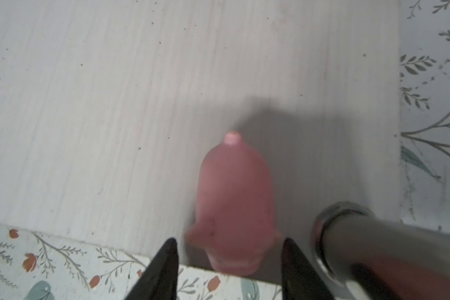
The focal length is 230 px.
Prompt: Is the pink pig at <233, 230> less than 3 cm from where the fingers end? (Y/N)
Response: Y

